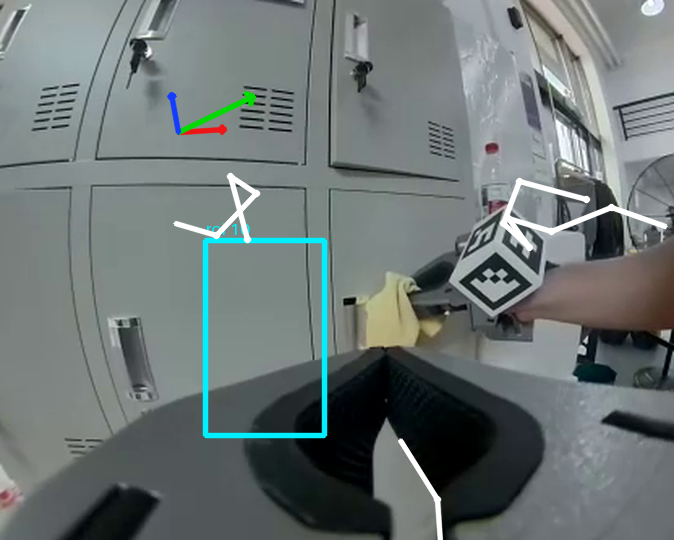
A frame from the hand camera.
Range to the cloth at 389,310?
12.8 in.
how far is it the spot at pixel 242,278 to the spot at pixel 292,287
2.4 in.
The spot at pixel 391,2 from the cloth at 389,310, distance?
22.0 in.
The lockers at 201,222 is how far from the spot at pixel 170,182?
2.3 in.
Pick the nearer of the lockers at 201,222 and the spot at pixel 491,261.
The spot at pixel 491,261.
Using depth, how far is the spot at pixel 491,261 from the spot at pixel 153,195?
14.2 in.
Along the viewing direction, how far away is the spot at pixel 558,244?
17.9 in.
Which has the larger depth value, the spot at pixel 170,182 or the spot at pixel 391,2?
The spot at pixel 391,2.
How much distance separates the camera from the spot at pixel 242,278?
11.5 in.
